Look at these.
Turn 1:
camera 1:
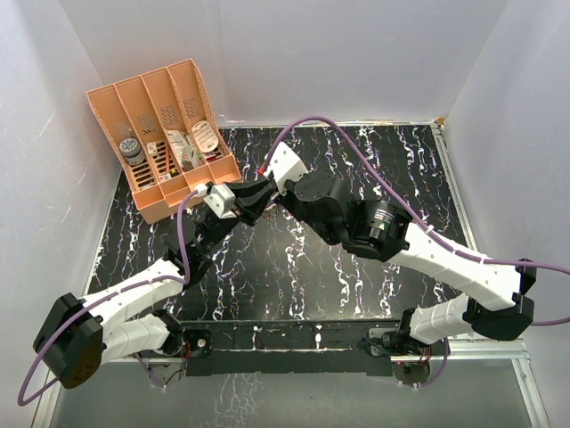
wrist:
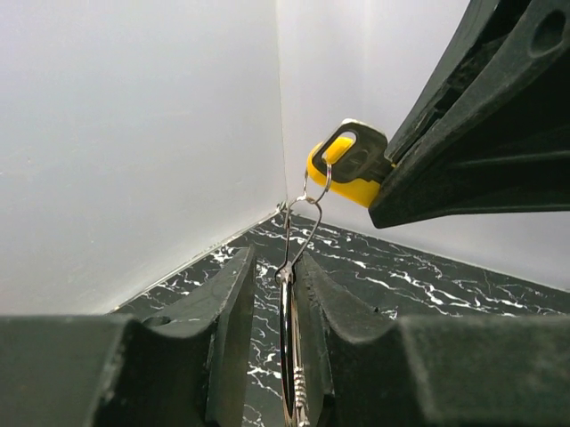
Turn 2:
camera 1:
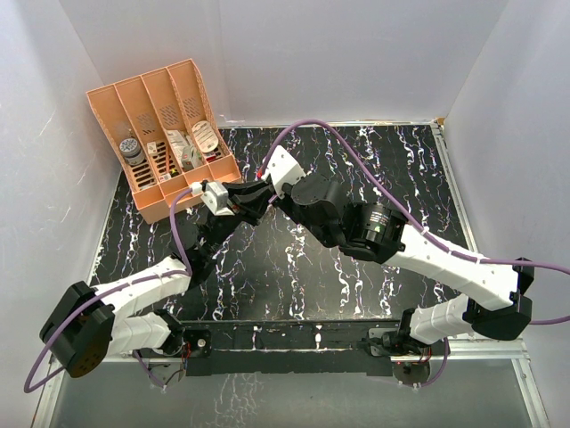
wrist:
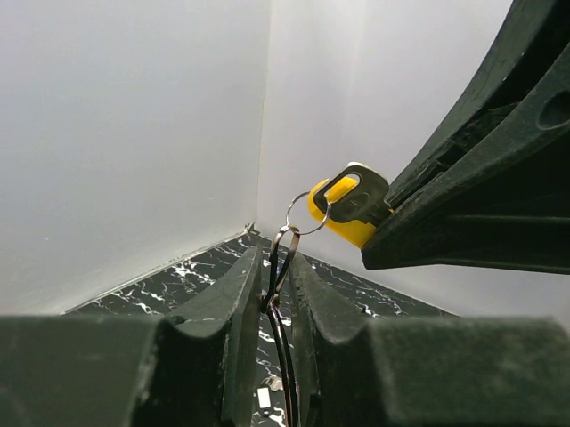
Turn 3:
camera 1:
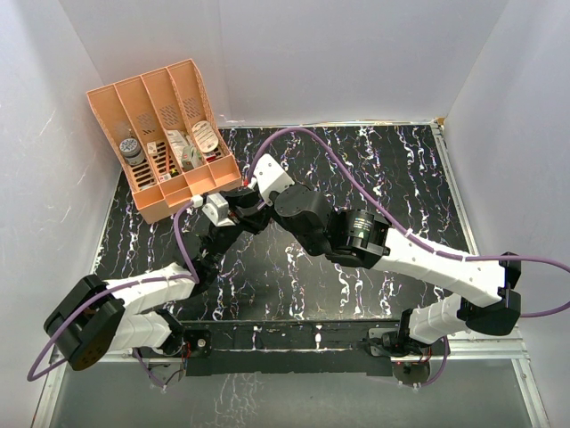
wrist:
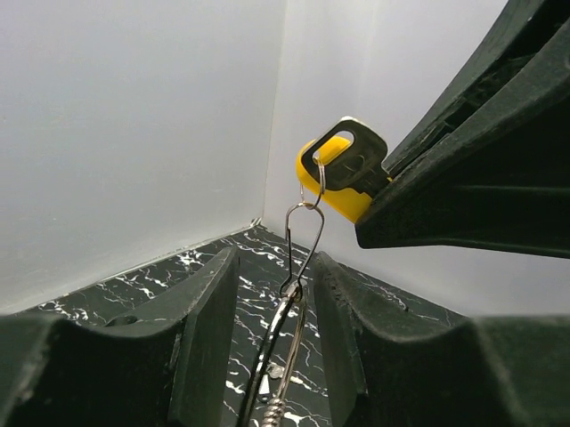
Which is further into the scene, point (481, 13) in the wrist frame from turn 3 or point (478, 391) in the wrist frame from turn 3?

point (481, 13) in the wrist frame from turn 3

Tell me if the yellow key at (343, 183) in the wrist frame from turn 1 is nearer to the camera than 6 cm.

no

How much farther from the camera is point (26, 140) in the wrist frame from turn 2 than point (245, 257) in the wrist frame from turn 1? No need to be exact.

38 cm

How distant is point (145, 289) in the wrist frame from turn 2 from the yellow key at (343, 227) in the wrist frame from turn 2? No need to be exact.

62 cm

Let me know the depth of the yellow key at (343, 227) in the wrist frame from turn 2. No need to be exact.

14 cm

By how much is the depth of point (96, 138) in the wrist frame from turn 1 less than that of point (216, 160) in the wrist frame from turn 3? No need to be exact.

23 cm

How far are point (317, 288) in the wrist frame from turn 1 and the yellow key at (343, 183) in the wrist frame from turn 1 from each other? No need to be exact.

5 cm

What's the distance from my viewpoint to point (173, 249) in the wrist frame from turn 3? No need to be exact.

78 cm

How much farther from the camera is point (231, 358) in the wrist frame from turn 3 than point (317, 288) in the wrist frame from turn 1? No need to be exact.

40 cm

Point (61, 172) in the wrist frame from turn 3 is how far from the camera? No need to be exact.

57 cm

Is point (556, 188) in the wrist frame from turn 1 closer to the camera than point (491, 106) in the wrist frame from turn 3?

no

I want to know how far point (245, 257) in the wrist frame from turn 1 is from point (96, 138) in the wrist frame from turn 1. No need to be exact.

56 cm

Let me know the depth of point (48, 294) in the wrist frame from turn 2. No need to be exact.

59 cm

